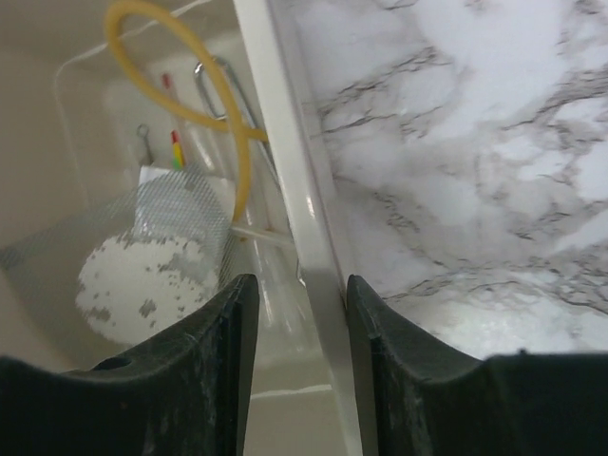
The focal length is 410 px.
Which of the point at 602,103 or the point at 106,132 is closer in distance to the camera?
the point at 602,103

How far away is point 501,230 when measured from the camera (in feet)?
0.84

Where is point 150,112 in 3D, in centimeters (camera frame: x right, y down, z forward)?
(-11.6, -8.7, 31.5)

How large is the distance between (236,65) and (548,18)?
19.8 cm

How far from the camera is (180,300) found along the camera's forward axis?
0.787 ft

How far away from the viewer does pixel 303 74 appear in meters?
0.28

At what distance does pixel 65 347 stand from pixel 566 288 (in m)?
0.30

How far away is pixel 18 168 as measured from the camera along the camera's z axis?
24.9 cm

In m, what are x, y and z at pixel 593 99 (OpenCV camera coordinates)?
(0.170, -0.076, 0.235)

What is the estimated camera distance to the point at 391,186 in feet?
0.90

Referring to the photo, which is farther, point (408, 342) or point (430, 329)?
point (430, 329)

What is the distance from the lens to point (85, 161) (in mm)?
293

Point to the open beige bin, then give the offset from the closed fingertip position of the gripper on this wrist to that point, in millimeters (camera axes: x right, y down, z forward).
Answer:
(291, 161), offset (-3, -42, -10)

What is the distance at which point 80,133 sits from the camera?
29.4 cm

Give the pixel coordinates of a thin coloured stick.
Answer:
(178, 152)

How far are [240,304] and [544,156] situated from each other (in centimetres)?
22.0

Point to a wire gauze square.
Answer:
[148,266]

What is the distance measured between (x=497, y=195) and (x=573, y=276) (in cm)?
6.8

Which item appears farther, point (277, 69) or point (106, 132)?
point (106, 132)

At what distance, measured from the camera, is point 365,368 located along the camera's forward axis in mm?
93
